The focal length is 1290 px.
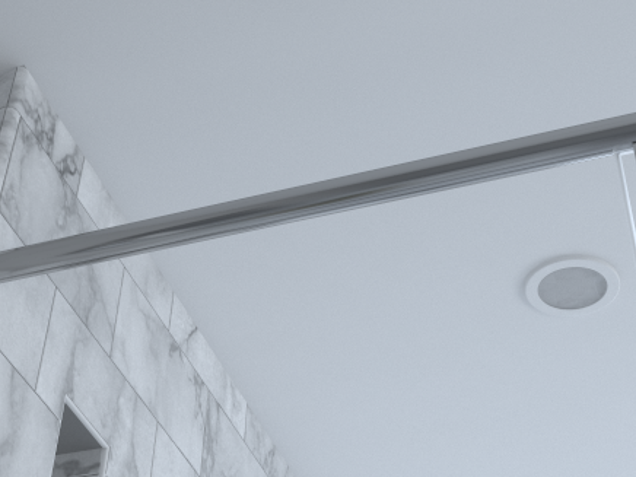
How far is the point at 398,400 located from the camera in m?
5.85

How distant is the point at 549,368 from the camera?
567cm

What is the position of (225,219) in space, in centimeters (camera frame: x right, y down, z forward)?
(-10, -2, 140)

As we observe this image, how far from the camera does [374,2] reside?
5.23 feet

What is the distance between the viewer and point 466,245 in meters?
5.84

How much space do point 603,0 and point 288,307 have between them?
14.7ft

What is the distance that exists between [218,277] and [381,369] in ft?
2.90

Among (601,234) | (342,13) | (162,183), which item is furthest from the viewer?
(601,234)

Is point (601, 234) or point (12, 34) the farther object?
point (601, 234)

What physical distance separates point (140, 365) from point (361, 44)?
14.2 feet

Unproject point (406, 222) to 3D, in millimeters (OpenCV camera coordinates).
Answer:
(398, -75, 5935)

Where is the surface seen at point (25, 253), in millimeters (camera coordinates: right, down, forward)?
(-335, 17, 1465)

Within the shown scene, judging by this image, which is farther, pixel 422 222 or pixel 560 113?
pixel 422 222

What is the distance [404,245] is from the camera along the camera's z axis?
592 cm

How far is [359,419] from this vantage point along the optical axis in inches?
232

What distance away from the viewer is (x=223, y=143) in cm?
178

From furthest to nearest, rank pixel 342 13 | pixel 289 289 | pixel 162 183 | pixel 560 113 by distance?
pixel 289 289, pixel 162 183, pixel 560 113, pixel 342 13

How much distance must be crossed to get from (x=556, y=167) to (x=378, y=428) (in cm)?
143

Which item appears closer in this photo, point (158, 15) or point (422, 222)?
point (158, 15)

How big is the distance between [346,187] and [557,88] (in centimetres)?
46

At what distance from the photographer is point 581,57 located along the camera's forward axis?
1657mm

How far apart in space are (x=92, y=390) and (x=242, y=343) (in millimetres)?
769

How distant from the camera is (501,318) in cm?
575
